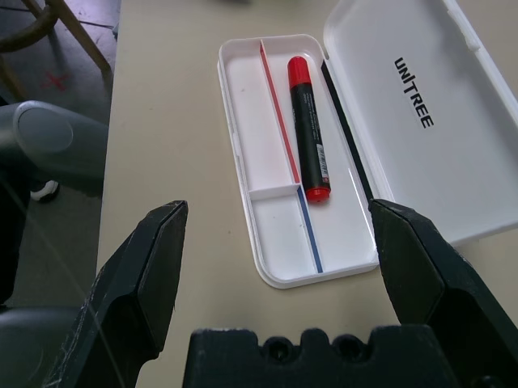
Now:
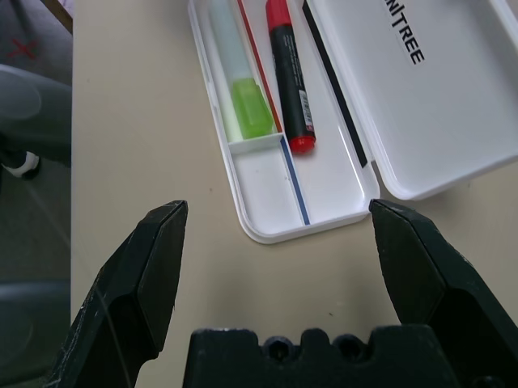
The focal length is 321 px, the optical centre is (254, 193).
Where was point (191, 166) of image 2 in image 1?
[212, 210]
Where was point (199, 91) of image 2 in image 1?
[223, 140]
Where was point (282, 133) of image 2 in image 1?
[299, 183]
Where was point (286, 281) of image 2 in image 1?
[297, 327]
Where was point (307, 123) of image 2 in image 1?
[324, 175]
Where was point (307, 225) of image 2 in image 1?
[320, 272]
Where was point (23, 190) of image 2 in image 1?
[39, 213]
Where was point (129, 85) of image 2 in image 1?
[160, 131]
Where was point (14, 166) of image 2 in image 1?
[34, 190]
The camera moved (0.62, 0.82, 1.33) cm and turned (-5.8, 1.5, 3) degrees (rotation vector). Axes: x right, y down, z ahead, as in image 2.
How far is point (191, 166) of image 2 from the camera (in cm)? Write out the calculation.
Match in image 1: (212, 210)
Lens distortion: small
Corrected for the turn = (212, 210) rotated by (5.8, -1.5, -3) degrees = (204, 180)
Shift in y = 180 - 166 = 14 px
Pixels from centre = 180 - 193 = -13 px
Depth = (focal length * move down - pixels from centre * move ahead) / shift = (321 * 0.82 - (-13) * 1.33) / 14 = (263.22 - (-17.29)) / 14 = 280.51 / 14 = 20.0 cm
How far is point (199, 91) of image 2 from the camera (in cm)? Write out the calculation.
Match in image 1: (223, 140)
Lens distortion: small
Corrected for the turn = (223, 140) rotated by (5.8, -1.5, -3) degrees = (210, 108)
Shift in y = 108 - 91 = 17 px
Pixels from centre = 108 - 193 = -85 px
Depth = (focal length * move down - pixels from centre * move ahead) / shift = (321 * 0.82 - (-85) * 1.33) / 17 = (263.22 - (-113.05)) / 17 = 376.27 / 17 = 22.1 cm
